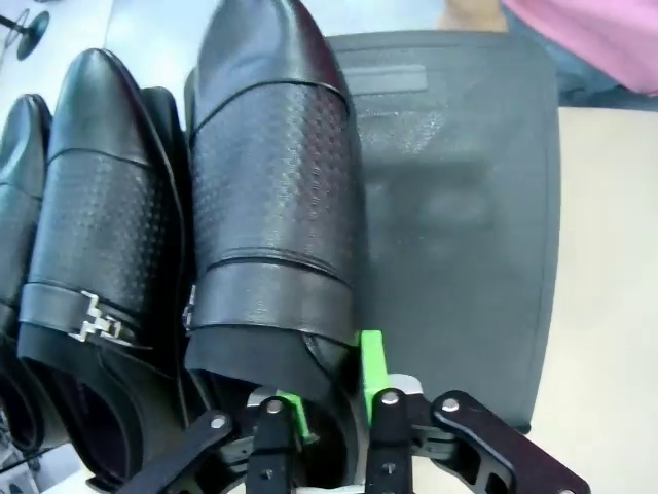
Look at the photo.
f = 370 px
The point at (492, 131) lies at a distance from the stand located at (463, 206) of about 43 mm.
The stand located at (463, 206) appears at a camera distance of 187 mm.
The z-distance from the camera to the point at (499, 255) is 190 mm.
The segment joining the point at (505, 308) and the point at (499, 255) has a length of 32 mm.
